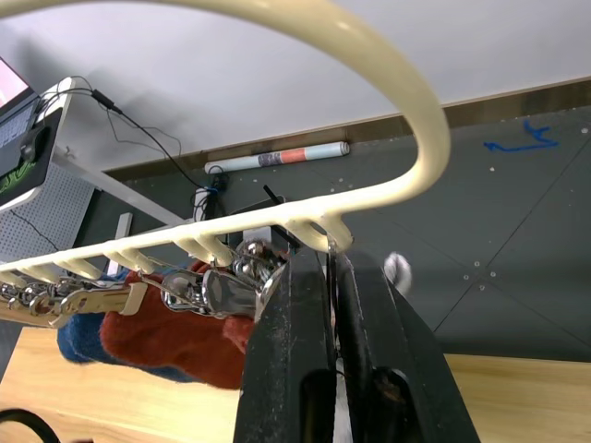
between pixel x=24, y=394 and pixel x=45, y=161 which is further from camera pixel x=45, y=161
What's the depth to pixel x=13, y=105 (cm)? 107.5 cm
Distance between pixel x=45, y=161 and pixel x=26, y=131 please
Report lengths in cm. 19.8 cm
